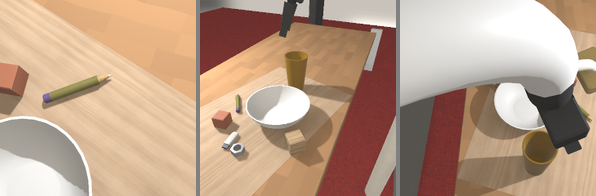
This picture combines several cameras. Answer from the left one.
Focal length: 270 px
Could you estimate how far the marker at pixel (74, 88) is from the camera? 33.1 cm.
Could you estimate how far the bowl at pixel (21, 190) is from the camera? 31.4 cm.
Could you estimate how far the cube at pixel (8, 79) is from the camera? 32.8 cm.
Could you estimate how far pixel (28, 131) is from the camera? 31.0 cm.
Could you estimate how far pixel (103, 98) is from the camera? 33.2 cm.
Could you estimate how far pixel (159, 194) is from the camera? 28.8 cm.
